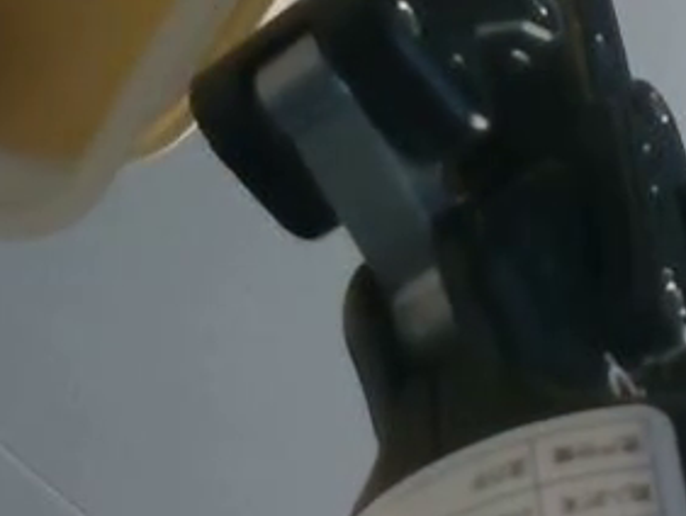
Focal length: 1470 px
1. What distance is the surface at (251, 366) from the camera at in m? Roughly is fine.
1.5 metres
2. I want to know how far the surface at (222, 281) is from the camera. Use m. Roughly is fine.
1.4 metres
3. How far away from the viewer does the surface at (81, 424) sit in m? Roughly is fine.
1.5 metres
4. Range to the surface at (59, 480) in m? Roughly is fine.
1.5 metres
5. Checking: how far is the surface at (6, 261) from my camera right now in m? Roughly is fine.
1.4 metres
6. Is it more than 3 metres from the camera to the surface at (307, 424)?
no
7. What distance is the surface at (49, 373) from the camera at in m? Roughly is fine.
1.5 metres
